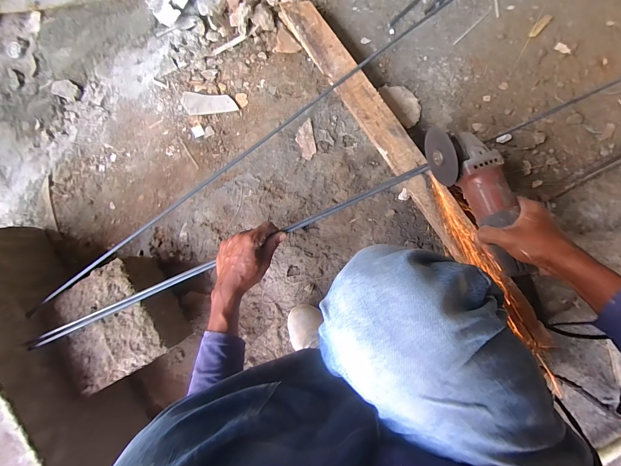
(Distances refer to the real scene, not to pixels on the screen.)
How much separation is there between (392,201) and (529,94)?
0.370 meters

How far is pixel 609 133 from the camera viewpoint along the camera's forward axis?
0.579 meters

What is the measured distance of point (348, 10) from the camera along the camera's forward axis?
0.624 m

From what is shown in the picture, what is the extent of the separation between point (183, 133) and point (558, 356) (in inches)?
35.11

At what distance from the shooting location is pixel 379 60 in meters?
0.614

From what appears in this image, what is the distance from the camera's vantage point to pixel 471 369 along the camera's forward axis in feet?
0.602

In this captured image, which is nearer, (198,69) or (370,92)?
(370,92)

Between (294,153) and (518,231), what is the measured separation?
0.427 metres

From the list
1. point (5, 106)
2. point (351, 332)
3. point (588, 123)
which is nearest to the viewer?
point (351, 332)

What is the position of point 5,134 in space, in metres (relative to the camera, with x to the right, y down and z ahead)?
(-0.723, -0.233, 0.659)

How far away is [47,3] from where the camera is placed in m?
0.635

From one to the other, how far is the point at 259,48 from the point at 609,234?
2.585 ft

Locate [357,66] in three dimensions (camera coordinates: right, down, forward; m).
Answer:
(0.093, -0.330, 0.553)

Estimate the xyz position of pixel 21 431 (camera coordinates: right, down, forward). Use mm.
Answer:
(-460, 315, 442)

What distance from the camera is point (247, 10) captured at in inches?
23.22

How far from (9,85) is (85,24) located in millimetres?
246

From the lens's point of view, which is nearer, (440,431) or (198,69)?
(440,431)

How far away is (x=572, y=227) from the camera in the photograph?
0.551m

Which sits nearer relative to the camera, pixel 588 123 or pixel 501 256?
pixel 501 256

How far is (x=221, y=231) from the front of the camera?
2.046ft

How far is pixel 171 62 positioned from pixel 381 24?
0.475 meters

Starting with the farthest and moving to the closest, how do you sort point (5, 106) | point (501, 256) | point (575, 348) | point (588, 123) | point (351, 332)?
point (5, 106), point (588, 123), point (575, 348), point (501, 256), point (351, 332)

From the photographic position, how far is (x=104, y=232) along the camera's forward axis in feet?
2.094
